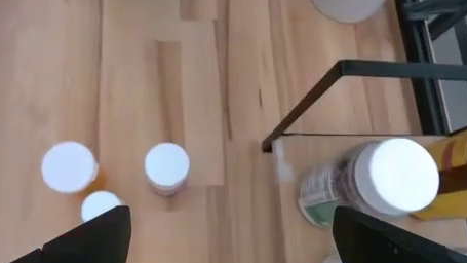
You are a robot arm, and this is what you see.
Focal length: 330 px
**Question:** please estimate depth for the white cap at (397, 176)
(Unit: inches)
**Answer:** The white cap at (397, 176) sits about 8.5 inches away.

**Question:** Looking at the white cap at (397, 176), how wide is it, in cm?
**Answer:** Probably around 5.3 centimetres.

